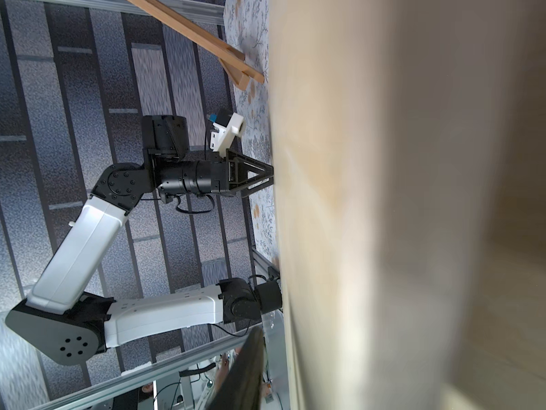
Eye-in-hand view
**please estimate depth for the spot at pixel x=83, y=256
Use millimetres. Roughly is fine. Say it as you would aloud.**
three hundred eighty-two millimetres

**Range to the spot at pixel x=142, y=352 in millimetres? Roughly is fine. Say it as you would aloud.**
seven hundred thirty-four millimetres

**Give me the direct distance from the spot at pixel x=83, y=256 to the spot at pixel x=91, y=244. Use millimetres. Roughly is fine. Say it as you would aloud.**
twenty millimetres

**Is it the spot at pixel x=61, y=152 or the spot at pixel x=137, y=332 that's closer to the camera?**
the spot at pixel x=137, y=332

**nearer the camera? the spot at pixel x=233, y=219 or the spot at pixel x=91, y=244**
the spot at pixel x=91, y=244

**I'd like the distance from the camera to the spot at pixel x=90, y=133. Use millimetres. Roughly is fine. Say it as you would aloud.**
six hundred seventy-seven millimetres

